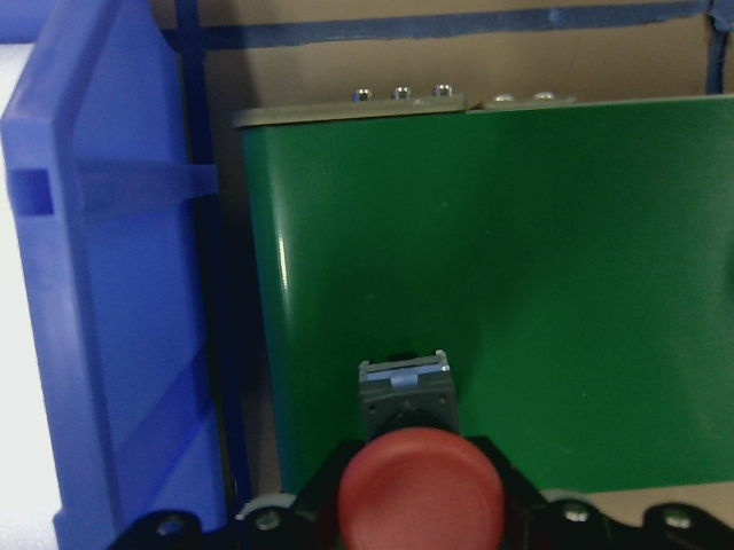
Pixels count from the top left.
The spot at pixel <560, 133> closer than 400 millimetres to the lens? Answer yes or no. Yes
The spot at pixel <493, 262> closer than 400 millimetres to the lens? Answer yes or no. Yes
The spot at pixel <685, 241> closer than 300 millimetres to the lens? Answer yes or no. Yes
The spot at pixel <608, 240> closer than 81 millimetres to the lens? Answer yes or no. No
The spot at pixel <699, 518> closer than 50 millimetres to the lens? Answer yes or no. No
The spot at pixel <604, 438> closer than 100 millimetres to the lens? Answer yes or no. No
